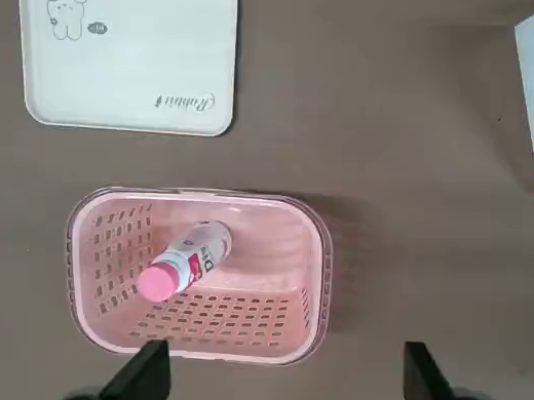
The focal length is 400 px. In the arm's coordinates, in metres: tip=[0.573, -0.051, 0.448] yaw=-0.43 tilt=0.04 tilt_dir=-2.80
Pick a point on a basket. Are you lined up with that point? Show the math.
Basket: pixel (201, 351)
Going straight down, the gripper lands at: (314, 226)
Error right in the image ≈ -0.135 m
Error up in the image ≈ -0.154 m
Image right, in the arm's axes = (cos(yaw), sin(yaw)) = (cos(-0.43), sin(-0.43)) = (0.909, -0.417)
Image up, in the arm's axes = (-sin(yaw), cos(yaw)) = (0.417, 0.909)
Move = error right × image right + error up × image up = -0.135 × (0.909, -0.417) + (-0.154) × (0.417, 0.909) = (-0.187, -0.084) m
New position = tip + move = (0.573, -0.051) + (-0.187, -0.084) = (0.386, -0.135) m
Distance to move = √((-0.187)² + (-0.084)²) = 0.205 m
Lined up (within 0.02 m)? 0.205 ≥ 0.02, so no
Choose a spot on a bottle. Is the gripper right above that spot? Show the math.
Bottle: pixel (187, 263)
Going straight down, the gripper lands at: (314, 226)
Error right in the image ≈ -0.144 m
Error up in the image ≈ -0.045 m
Image right, in the arm's axes = (cos(yaw), sin(yaw)) = (cos(-0.43), sin(-0.43)) = (0.909, -0.417)
Image up, in the arm's axes = (-sin(yaw), cos(yaw)) = (0.417, 0.909)
Move = error right × image right + error up × image up = -0.144 × (0.909, -0.417) + (-0.045) × (0.417, 0.909) = (-0.150, 0.019) m
New position = tip + move = (0.573, -0.051) + (-0.150, 0.019) = (0.423, -0.032) m
Distance to move = √((-0.150)² + 0.019²) = 0.151 m
Lined up (within 0.02 m)? 0.151 ≥ 0.02, so no
